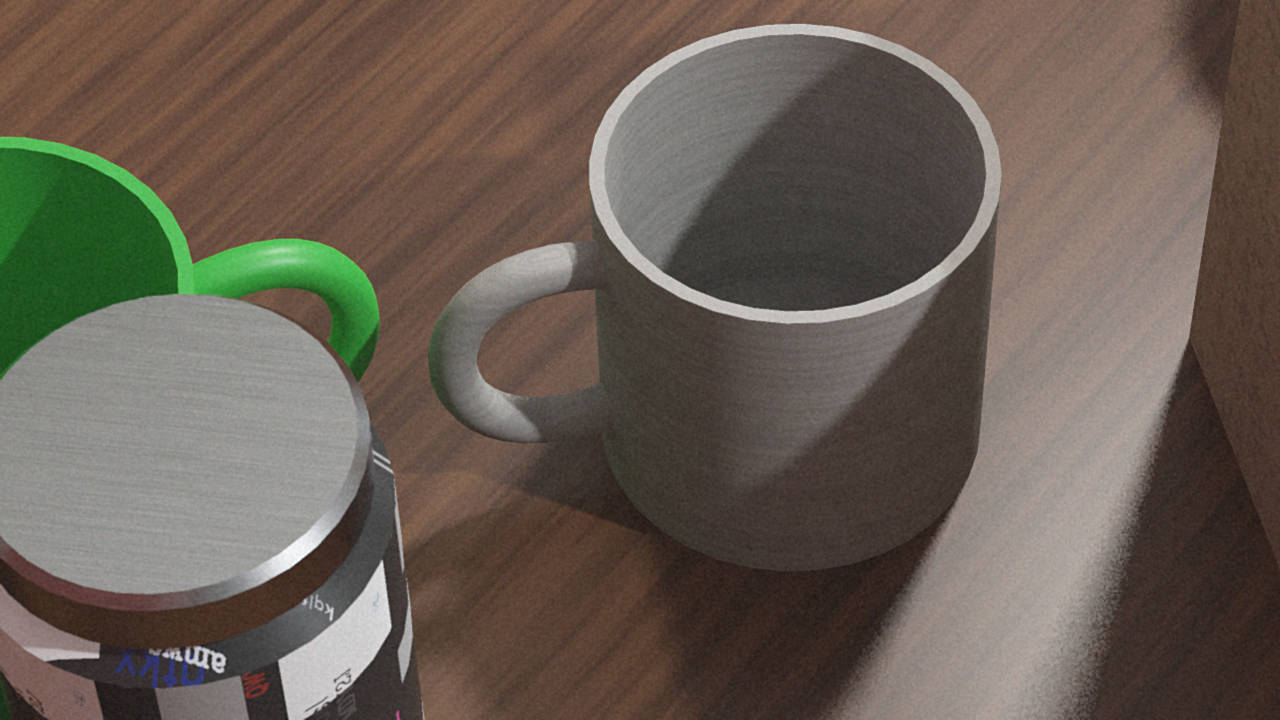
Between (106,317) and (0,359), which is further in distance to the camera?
(0,359)

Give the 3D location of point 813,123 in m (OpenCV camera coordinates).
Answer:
(0.037, -0.050, 0.726)

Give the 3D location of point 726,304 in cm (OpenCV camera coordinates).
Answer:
(1.7, -1.1, 65.9)

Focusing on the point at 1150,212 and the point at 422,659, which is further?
the point at 1150,212

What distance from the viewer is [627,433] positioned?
2.336 ft

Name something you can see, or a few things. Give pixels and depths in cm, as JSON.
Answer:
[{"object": "mug", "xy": [779, 224], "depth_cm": 75.1}]

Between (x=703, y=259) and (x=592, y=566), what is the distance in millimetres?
78

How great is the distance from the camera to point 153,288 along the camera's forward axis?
70.1cm

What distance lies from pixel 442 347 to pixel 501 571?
5.7 cm

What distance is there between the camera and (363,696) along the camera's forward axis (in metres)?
0.61

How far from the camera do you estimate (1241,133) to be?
691 mm

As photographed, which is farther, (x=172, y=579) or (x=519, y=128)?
(x=519, y=128)

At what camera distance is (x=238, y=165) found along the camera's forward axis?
79.6 cm

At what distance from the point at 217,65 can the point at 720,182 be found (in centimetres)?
14.7

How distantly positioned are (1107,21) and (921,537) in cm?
16.3

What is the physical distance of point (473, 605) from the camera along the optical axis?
0.71 metres

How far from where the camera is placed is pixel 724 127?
724 millimetres

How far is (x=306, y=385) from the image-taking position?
1.951ft
